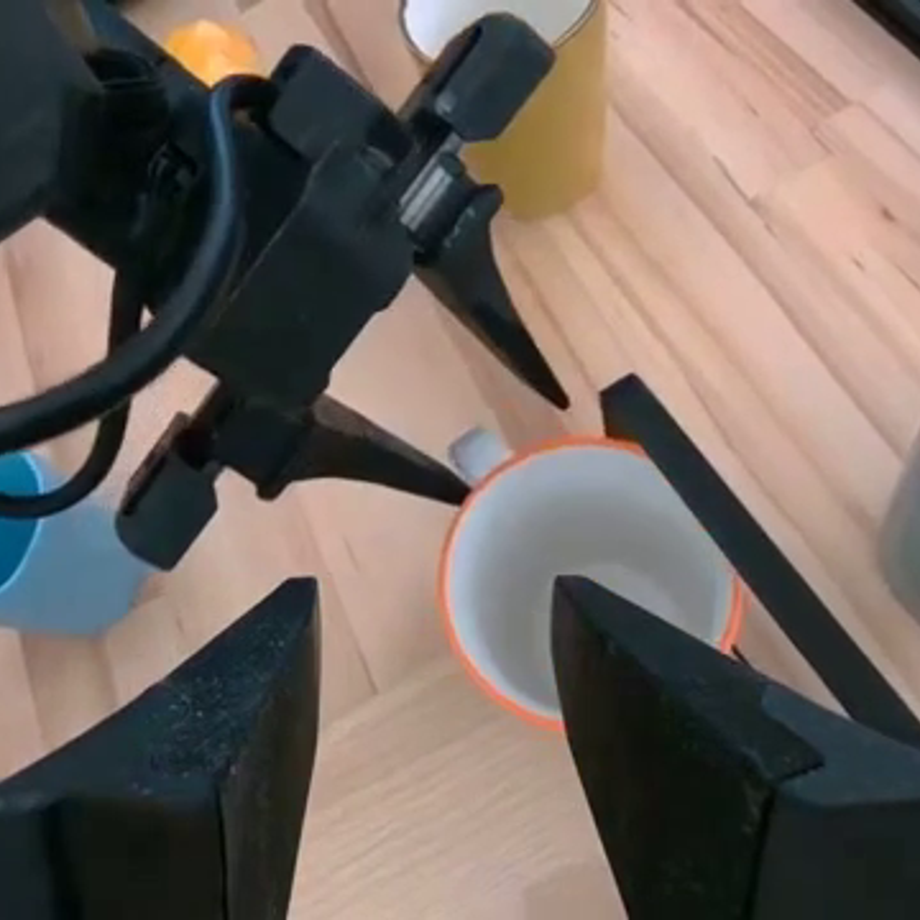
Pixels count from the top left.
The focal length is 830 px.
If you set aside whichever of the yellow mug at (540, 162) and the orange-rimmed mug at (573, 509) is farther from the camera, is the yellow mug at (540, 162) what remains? no
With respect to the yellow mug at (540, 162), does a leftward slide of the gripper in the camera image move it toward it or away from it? away from it
